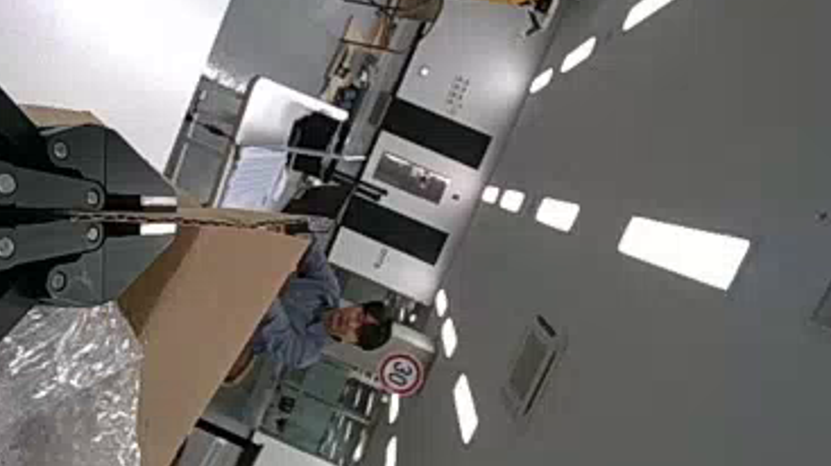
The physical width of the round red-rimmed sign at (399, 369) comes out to 0.4 metres.
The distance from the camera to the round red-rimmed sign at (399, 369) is 4.9 metres.
